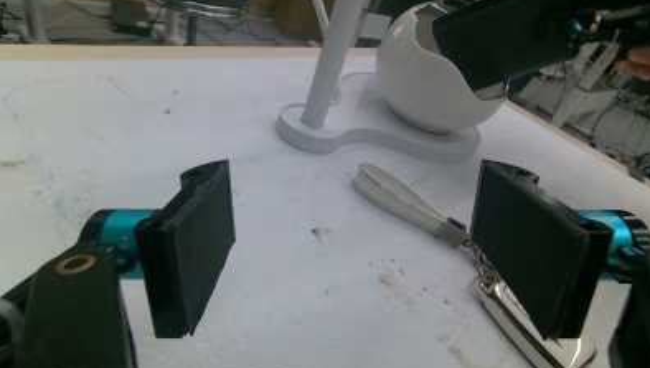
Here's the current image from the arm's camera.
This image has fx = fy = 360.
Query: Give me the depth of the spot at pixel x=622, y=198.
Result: The distance from the camera to the spot at pixel x=622, y=198 comes out to 0.419 metres.
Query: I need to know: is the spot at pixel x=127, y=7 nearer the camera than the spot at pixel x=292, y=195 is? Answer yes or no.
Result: no
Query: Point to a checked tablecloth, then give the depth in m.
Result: I'd need a view that shows the checked tablecloth, and this one doesn't.
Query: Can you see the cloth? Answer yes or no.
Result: no
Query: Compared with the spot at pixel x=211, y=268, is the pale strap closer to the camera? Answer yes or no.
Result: no
